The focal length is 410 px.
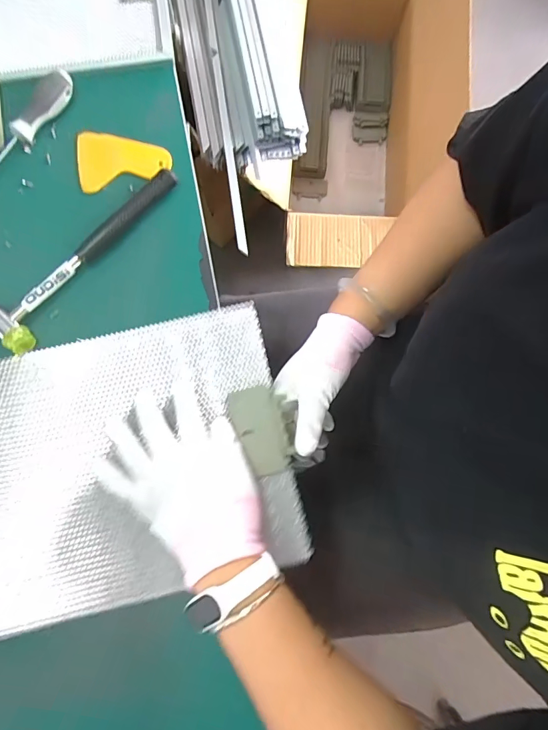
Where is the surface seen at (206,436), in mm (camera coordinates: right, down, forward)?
(-63, 67, 386)

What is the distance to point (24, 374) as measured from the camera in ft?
1.328

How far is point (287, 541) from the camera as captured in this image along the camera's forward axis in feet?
1.249

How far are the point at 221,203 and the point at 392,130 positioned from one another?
23.86 inches

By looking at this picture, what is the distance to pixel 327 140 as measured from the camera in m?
1.056

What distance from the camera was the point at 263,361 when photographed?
1.353ft

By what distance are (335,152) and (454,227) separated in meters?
0.807

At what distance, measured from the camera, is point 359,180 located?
42.38 inches

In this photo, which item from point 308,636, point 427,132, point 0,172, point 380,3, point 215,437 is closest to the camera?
point 308,636

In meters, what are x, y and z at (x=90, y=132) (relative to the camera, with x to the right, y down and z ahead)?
(-0.202, -0.257, 0.452)

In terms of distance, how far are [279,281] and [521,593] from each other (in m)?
1.138

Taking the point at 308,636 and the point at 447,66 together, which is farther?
the point at 447,66

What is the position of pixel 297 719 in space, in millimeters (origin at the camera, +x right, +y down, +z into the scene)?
(16, 237, 274)

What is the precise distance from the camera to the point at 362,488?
536mm

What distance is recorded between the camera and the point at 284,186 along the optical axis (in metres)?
0.799

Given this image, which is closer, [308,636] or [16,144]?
[308,636]

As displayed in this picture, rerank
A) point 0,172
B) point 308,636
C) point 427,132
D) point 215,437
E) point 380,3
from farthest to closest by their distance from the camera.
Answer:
point 427,132
point 380,3
point 0,172
point 215,437
point 308,636

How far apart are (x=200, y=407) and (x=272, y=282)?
927mm

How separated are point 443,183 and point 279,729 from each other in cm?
46.7

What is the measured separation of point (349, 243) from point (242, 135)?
29.9 centimetres

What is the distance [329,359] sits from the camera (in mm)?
382

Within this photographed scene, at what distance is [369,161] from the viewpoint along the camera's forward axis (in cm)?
107.7

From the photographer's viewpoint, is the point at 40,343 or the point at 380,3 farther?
the point at 380,3
